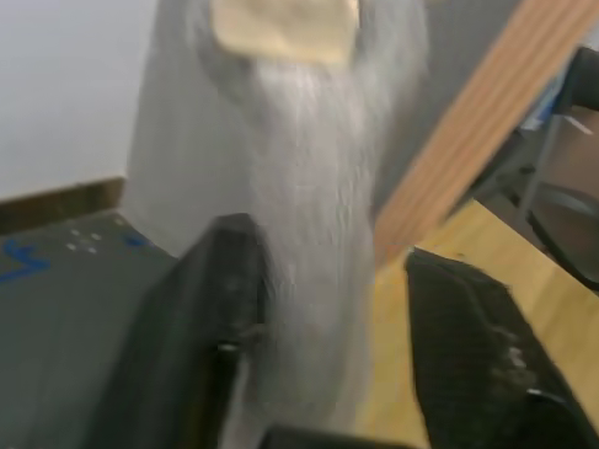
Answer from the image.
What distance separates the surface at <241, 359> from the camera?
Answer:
The depth is 0.063 m.
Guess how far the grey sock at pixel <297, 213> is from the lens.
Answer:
Estimated at 0.080 m.
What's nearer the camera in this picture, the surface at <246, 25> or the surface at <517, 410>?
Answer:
The surface at <517, 410> sits closer.
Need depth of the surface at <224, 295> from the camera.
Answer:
I'd estimate 0.068 m.
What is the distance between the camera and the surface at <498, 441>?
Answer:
I'd estimate 0.064 m.
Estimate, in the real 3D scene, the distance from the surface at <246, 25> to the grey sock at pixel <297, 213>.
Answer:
Around 0.035 m, point to point.
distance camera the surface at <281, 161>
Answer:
The depth is 0.081 m.
